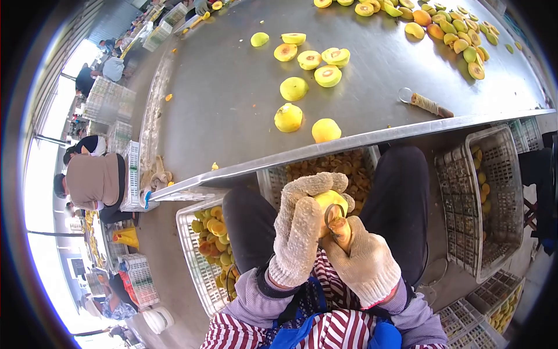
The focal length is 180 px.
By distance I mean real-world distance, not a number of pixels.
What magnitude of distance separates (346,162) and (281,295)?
0.572 meters

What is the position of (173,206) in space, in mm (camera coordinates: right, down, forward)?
(-843, 217, 1035)

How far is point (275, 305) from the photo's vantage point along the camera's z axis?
0.719 feet

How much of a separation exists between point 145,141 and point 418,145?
1.214m

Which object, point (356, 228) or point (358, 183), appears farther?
point (358, 183)

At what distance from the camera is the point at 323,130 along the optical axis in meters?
0.340

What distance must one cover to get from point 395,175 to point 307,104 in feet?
0.813

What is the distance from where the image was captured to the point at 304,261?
17.4cm

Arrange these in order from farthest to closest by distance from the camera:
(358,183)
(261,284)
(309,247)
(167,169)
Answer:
(358,183) > (167,169) > (261,284) > (309,247)

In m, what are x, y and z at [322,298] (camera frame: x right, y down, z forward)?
(0.049, 0.209, 0.250)

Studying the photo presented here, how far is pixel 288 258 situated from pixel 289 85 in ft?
1.151

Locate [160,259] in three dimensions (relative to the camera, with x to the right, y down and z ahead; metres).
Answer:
(-1.103, 0.690, 1.054)

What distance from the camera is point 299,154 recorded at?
12.75 inches

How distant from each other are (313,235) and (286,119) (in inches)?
10.46

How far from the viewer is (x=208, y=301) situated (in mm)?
597

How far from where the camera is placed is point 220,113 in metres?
0.462

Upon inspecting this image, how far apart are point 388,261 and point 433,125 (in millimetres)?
262

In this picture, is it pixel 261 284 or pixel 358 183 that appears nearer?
pixel 261 284

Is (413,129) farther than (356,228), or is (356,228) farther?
(413,129)

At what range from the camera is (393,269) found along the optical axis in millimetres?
181

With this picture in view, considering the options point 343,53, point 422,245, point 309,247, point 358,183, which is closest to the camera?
point 309,247

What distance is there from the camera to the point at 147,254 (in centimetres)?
114.2

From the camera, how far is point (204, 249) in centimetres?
68.4
